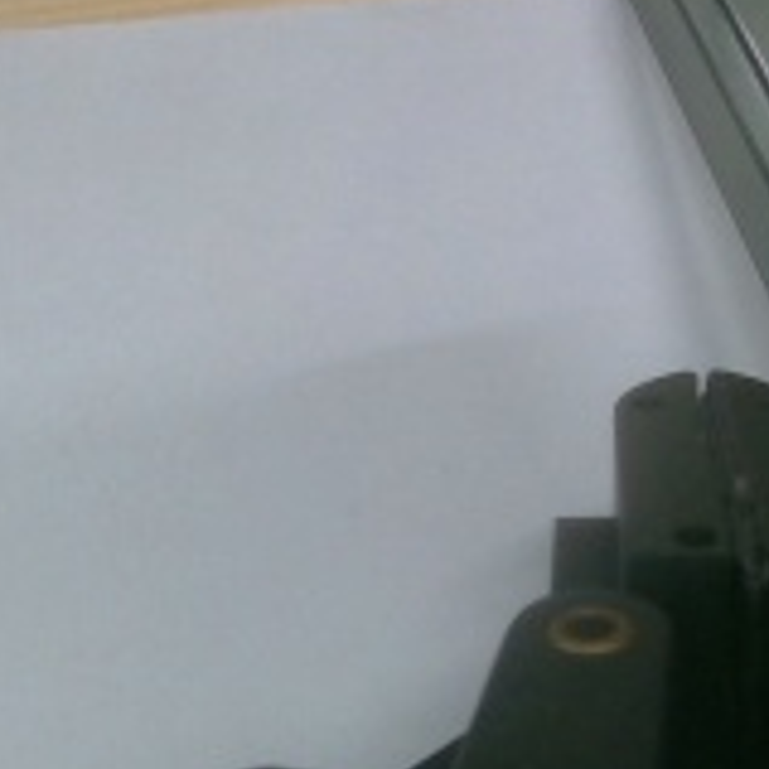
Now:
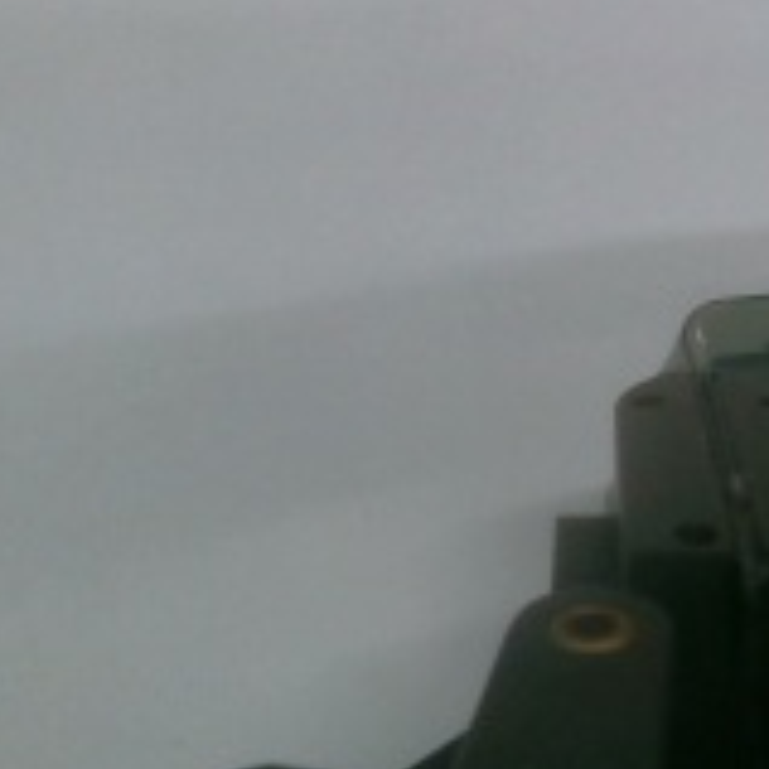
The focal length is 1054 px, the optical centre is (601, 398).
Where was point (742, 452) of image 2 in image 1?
on the gripper
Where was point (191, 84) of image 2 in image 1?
[394, 421]
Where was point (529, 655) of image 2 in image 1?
on the gripper
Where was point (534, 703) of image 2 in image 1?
on the gripper
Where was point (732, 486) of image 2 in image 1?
on the gripper
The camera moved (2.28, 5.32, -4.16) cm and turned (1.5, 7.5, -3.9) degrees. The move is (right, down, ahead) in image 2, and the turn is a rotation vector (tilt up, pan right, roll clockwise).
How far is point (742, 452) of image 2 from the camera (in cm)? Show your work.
Same point in image 1: it moves with the camera, so can't triangulate
Estimated depth ~ 9.0 cm
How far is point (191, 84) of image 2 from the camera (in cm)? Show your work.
Same point in image 1: (394, 421)
Lens distortion: small
Corrected for the turn = (394, 421) rotated by (-1.5, -7.5, 3.9) degrees = (244, 430)
Shift in y = 430 - 84 = 346 px
Pixels from centre = 430 - 398 = 32 px
Depth = (focal length * move down - pixels from centre * move ahead) / shift = (1054 * 5.32 - 32 * (-4.16)) / 346 = (5607.28 - (-133.12)) / 346 = 5740.4 / 346 = 16.6 cm
